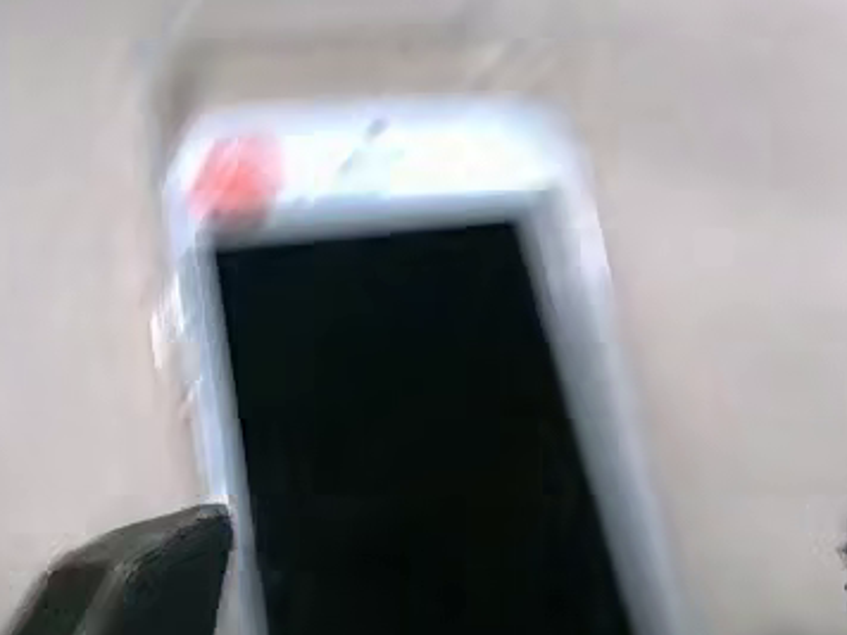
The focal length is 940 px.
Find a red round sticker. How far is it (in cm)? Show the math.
Pixel: (236, 184)
Endpoints: (196, 178), (279, 178)
Span in the image = 279 - 196 = 83 px
Actual span: about 1.2 cm
Distance from the camera = focal length * actual span / span in the image = 940 * 1.2 / 83 = 13.6 cm
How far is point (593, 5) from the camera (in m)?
0.16
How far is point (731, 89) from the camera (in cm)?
16.3
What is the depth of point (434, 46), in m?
0.15
